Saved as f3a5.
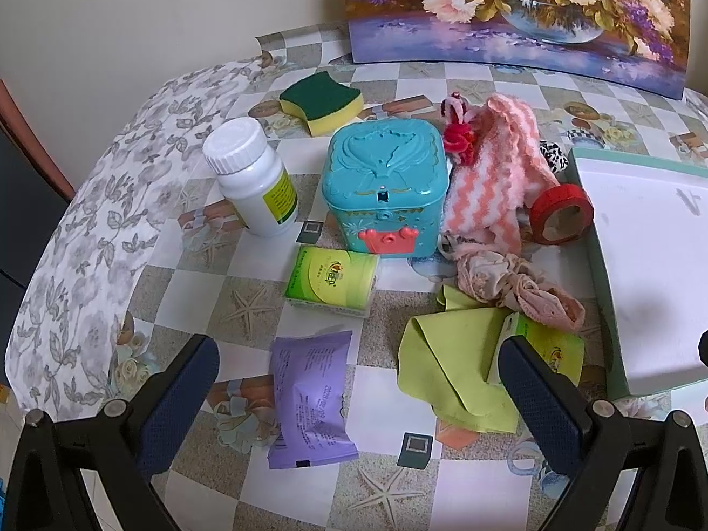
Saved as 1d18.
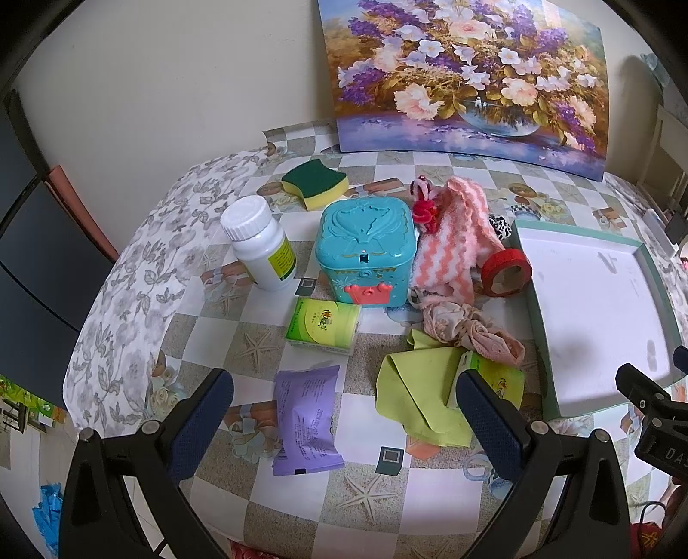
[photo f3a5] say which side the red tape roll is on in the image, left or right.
right
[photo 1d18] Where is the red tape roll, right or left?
right
